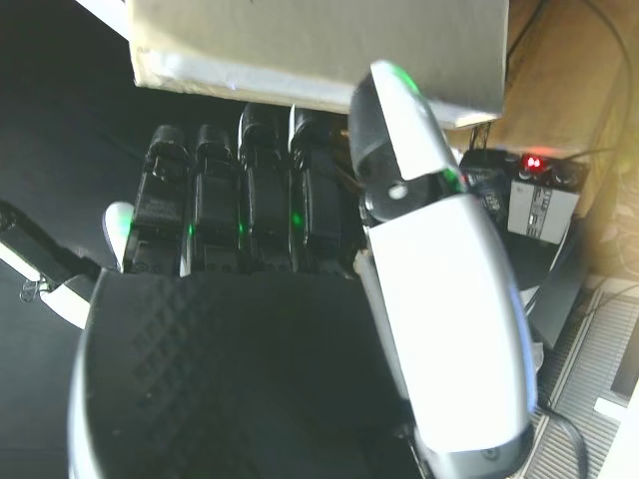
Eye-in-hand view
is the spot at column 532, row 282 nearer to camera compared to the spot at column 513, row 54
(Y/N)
N.
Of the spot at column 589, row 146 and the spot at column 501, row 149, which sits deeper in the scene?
The spot at column 501, row 149.
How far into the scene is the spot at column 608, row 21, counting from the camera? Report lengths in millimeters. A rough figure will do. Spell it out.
Four hundred thirty-three millimetres.
